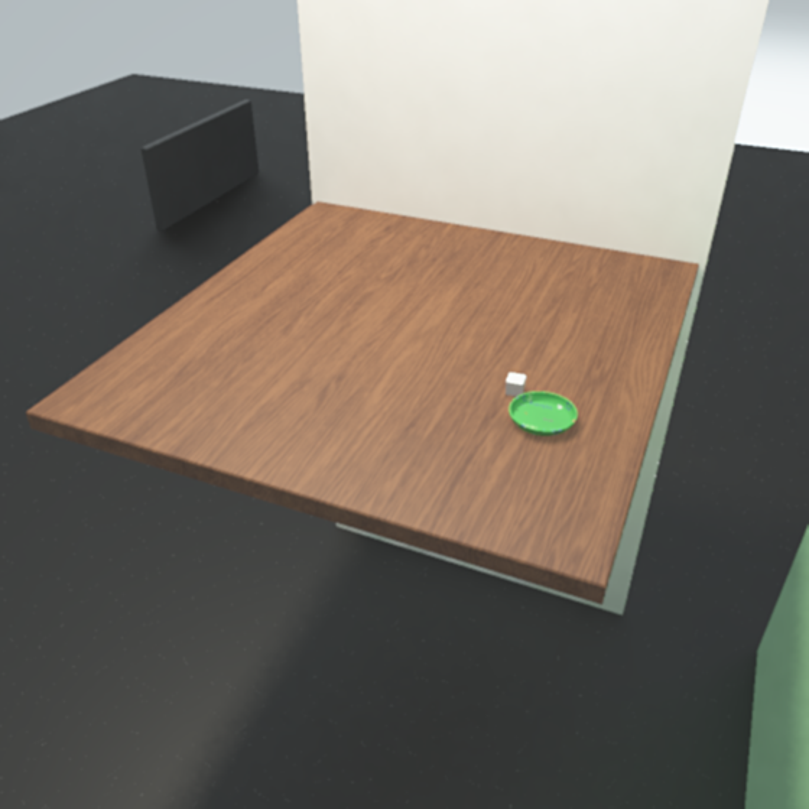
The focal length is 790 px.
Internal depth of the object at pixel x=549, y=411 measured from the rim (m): 0.012
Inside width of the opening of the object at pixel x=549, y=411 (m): 0.083
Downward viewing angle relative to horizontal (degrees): 36
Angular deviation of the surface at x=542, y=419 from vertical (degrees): 90
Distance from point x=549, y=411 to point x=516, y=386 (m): 0.057
